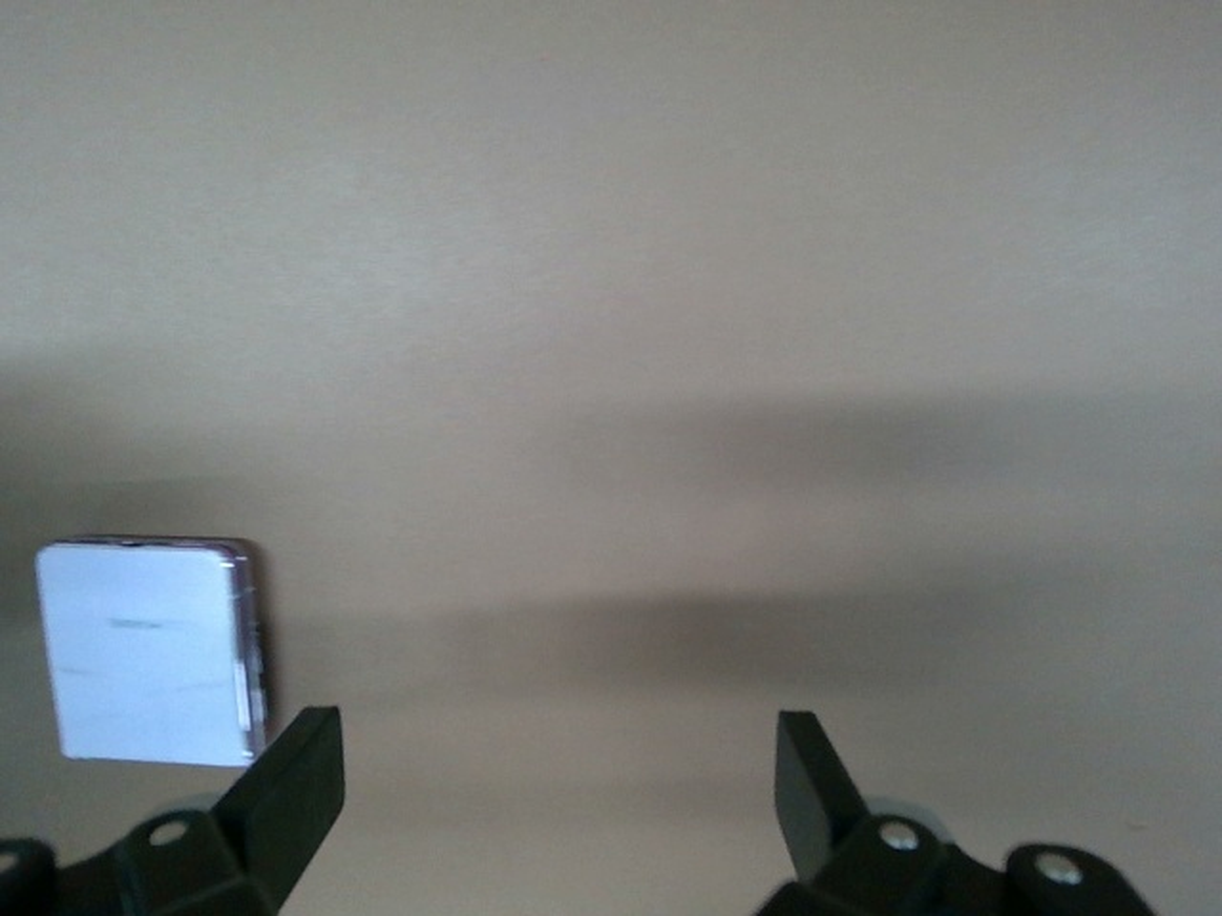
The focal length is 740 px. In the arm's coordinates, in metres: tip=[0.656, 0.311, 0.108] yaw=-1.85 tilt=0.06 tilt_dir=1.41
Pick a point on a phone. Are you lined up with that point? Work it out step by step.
Phone: pixel (149, 624)
Where the gripper would land: (601, 585)
Offset right in the image ≈ -0.163 m
Offset up in the image ≈ -0.009 m
Image right, in the arm's axes = (cos(yaw), sin(yaw)) = (cos(-1.85), sin(-1.85)) = (-0.276, -0.961)
Image up, in the arm's axes = (-sin(yaw), cos(yaw)) = (0.961, -0.276)
Move = offset right * image right + offset up * image up = -0.163 * (-0.276, -0.961) + (-0.009) * (0.961, -0.276) = (0.036, 0.159) m
Goal = tip + move = (0.656, 0.311) + (0.036, 0.159) = (0.692, 0.470) m
Distance to move = sqrt(0.036^2 + 0.159^2) = 0.163 m
Lined up (within 0.02 m)? 0.163 >= 0.02, so no
